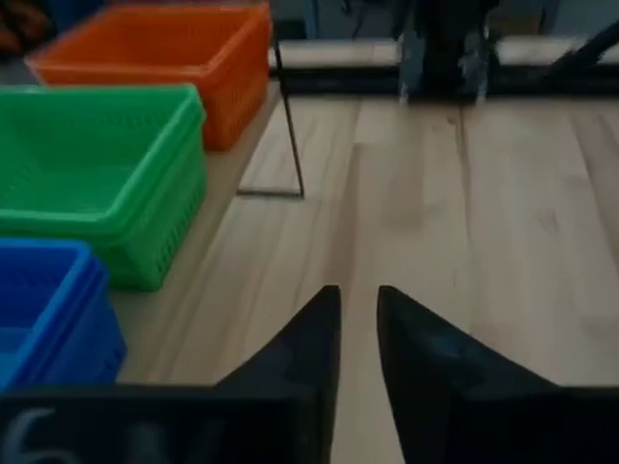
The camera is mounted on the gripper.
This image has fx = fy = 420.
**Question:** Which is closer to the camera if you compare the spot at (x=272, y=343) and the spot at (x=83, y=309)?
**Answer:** The spot at (x=272, y=343)

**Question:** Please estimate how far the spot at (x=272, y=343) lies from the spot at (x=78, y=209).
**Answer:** 260mm

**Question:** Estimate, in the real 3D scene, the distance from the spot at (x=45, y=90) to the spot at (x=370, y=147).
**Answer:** 382mm

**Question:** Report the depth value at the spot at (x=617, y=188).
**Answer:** 452mm

